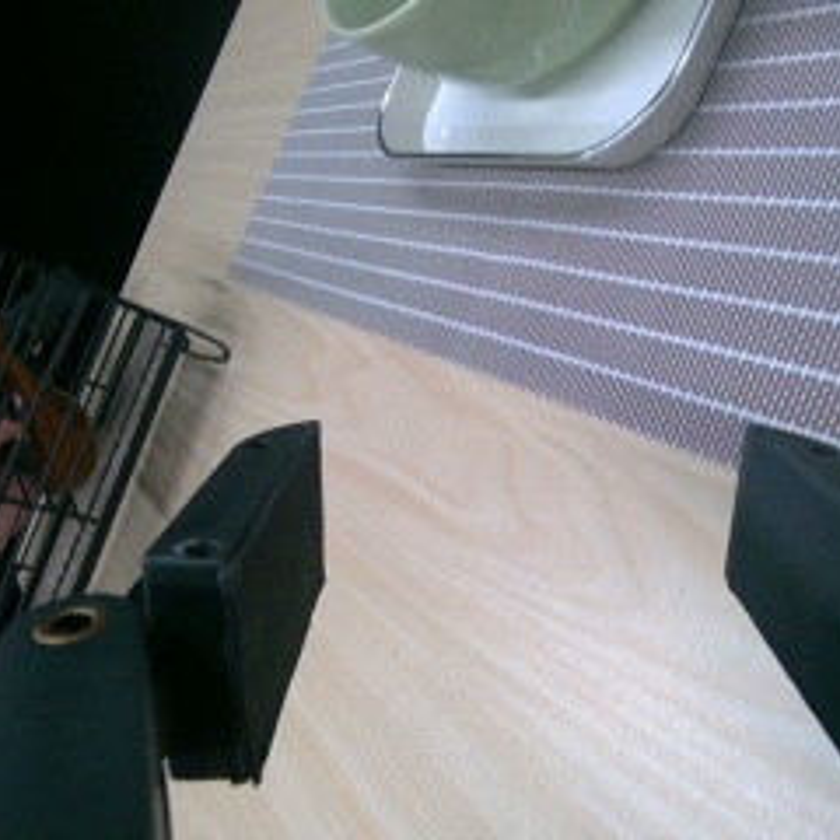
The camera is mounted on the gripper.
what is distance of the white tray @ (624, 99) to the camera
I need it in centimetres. 22.7
